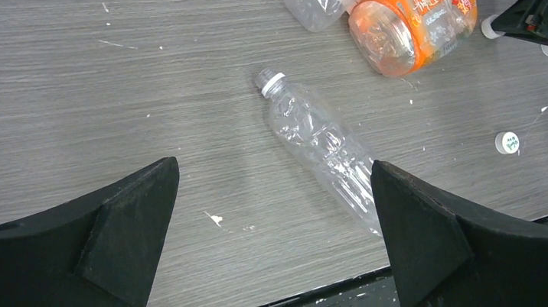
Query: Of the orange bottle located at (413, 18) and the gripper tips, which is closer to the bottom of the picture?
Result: the gripper tips
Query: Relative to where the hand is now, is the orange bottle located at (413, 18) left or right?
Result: right
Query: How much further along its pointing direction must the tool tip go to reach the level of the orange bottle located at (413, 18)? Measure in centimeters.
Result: 23.5
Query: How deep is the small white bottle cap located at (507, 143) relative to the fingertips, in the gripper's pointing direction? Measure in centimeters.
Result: 18.4
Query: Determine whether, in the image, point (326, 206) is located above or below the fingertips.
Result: below
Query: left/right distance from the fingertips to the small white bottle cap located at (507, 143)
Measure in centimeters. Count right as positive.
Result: 31.4
